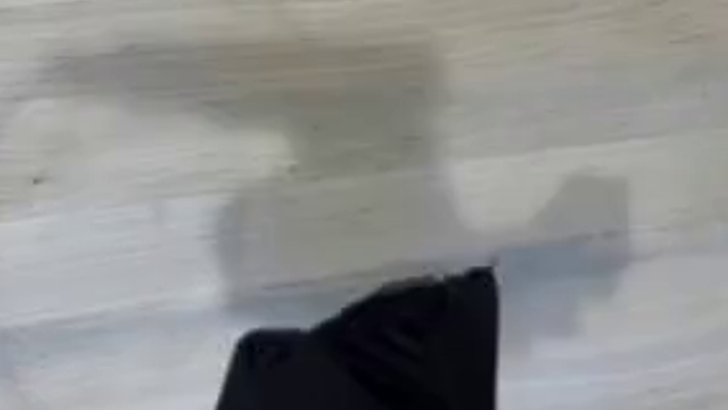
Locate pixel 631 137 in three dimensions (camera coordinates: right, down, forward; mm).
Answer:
(138, -35, 467)

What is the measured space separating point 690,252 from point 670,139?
61 millimetres

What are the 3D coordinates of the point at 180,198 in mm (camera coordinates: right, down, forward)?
(-82, -3, 446)

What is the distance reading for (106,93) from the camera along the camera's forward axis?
1.440 feet

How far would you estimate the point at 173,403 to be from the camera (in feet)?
1.485

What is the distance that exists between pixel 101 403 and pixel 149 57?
6.29 inches

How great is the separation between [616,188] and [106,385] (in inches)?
10.38

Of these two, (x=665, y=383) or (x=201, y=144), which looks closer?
(x=201, y=144)

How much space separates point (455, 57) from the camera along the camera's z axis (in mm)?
454

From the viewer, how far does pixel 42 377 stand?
445mm

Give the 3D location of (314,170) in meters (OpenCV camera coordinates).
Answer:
(-0.023, -0.016, 0.451)

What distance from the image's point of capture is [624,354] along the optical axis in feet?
1.562

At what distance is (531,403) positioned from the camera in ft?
1.550

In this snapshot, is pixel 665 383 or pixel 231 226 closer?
pixel 231 226

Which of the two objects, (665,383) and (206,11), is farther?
(665,383)

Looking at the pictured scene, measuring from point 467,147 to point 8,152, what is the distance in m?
0.206

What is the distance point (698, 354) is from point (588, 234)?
0.304 ft

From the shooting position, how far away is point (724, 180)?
475mm

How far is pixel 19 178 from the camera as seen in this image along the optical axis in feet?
1.437

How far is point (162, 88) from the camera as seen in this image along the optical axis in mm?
441

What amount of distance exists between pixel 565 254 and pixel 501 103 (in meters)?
0.084
